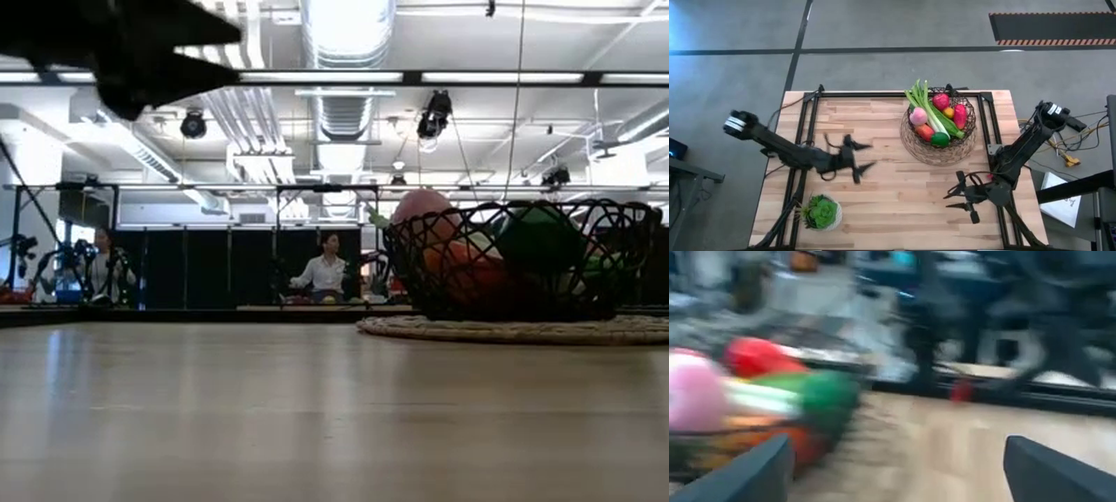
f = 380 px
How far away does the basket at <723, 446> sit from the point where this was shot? Approx. 32.4 cm
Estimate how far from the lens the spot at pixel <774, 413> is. Approx. 35.3 cm
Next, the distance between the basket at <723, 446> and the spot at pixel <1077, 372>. Approx. 34.8 cm
